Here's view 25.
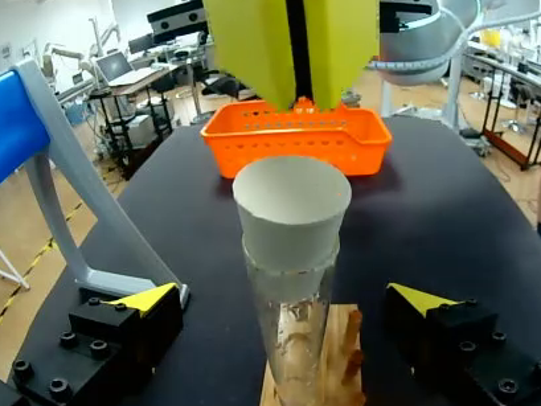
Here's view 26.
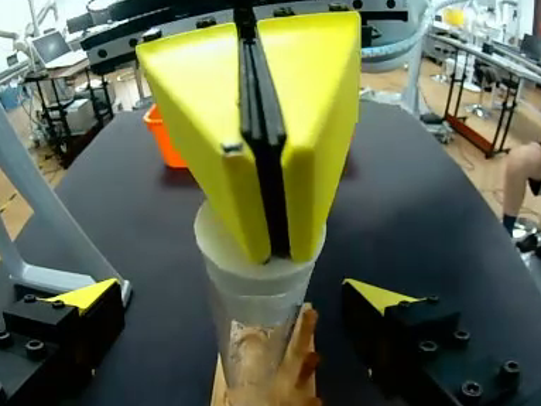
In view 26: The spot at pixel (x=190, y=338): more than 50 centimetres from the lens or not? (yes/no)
No
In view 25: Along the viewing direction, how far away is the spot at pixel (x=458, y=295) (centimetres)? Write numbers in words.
Twenty-four centimetres
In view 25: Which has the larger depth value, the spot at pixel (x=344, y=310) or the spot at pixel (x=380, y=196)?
The spot at pixel (x=380, y=196)
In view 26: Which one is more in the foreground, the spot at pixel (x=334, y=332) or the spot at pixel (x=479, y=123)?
The spot at pixel (x=334, y=332)
